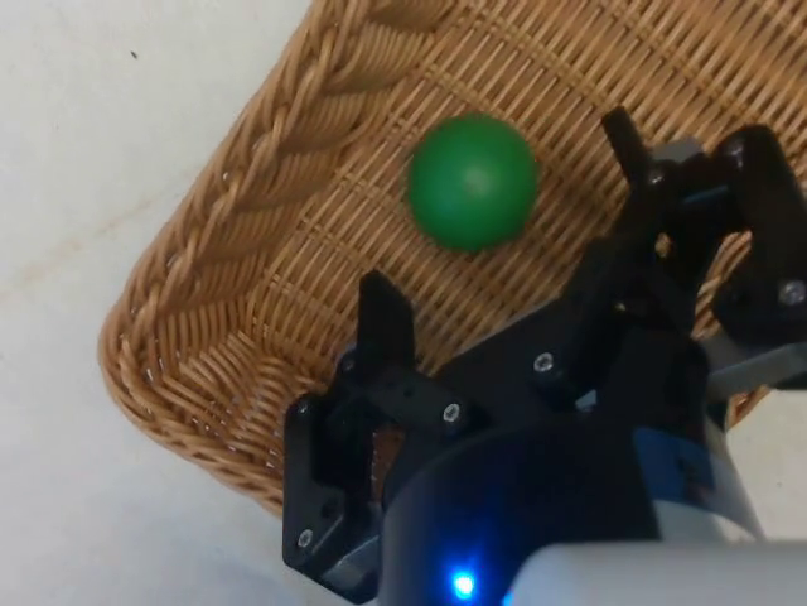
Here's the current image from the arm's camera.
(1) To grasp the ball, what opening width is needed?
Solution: About 1.8 inches
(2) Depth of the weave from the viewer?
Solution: About 10.7 inches
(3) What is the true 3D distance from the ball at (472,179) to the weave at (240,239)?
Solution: About 3.3 inches
